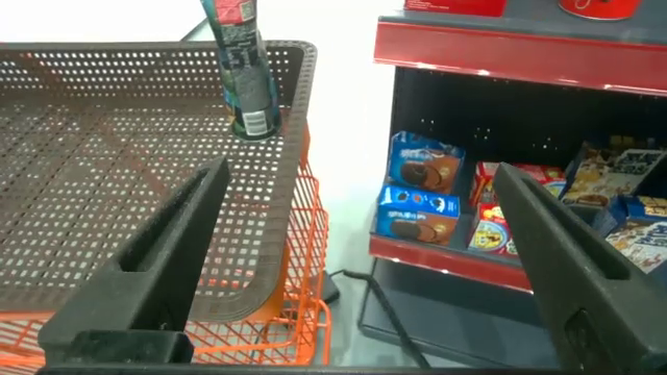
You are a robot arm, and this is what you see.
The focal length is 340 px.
- Depth to point (505, 242), please.
- Somewhere near 24.7 inches.
- Which lies at a shorter distance from the camera: point (17, 257) or point (515, 154)?
- The nearer one is point (17, 257).
- Checking: how far is point (250, 220) from my camera right now?
- 14.4 inches.
- If I'm looking through this camera, how far away is point (551, 165)?
- Point (551, 165) sits about 28.5 inches away.
